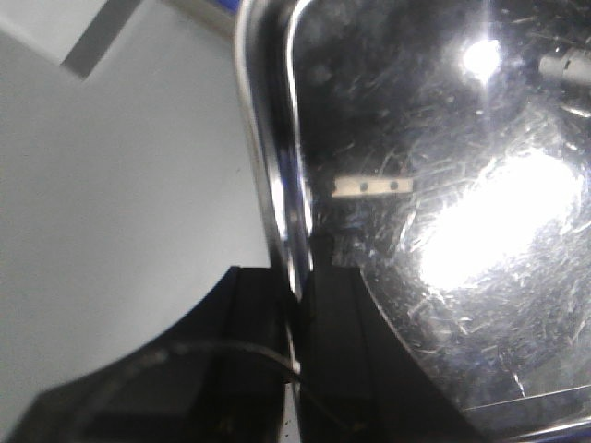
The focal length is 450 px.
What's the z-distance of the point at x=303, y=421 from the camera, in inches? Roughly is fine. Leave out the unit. 3
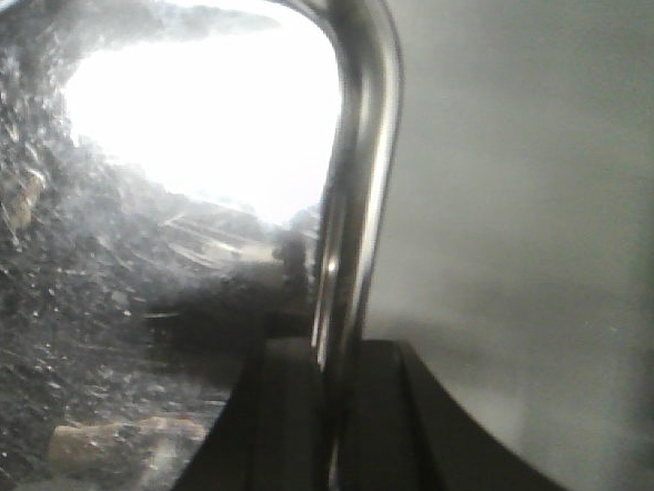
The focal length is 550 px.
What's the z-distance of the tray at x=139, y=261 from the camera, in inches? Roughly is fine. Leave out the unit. 5
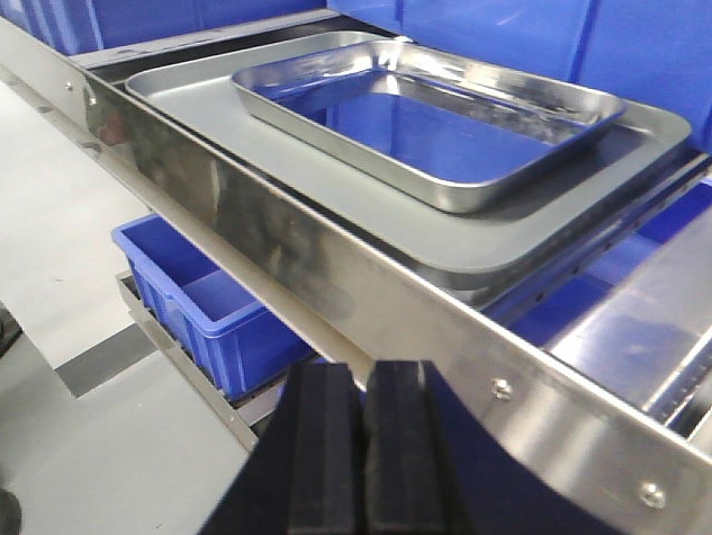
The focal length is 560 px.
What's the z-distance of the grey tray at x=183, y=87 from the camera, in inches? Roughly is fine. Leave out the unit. 20
